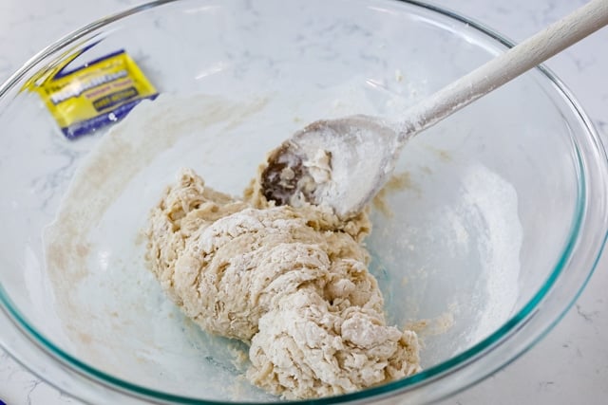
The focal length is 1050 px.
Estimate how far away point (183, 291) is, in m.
0.637
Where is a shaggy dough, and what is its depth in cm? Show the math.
Pixel: (278, 289)
Edge pixels: (159, 204), (408, 375)
Size in pixels = sqrt((408 - 159)^2 + (375 - 204)^2) = 302 px
True size: about 18.0 cm
Distance = focal length * true size / size in pixels = 1050 * 18.0 / 302 = 62.6 cm
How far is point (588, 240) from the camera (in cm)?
58.5
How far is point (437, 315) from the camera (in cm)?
65.6
